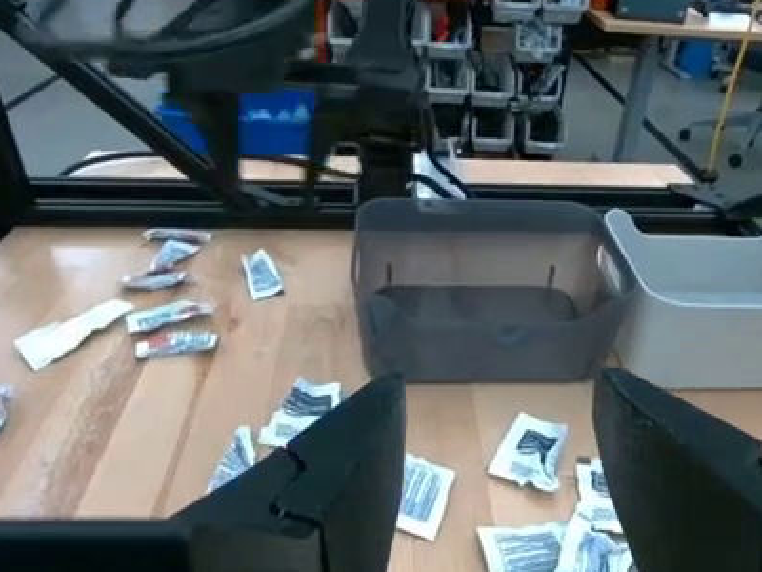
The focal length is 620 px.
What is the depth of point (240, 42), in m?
0.311
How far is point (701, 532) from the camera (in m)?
0.071
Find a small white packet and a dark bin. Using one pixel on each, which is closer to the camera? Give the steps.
Small white packet: pixel (526, 454), depth ≈ 38.9 cm
Dark bin: pixel (494, 304), depth ≈ 52.5 cm
Comparison: 38.9 < 52.5
Closer to the camera: small white packet
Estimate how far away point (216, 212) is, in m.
0.603
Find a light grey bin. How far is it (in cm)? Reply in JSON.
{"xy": [747, 321], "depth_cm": 41.8}
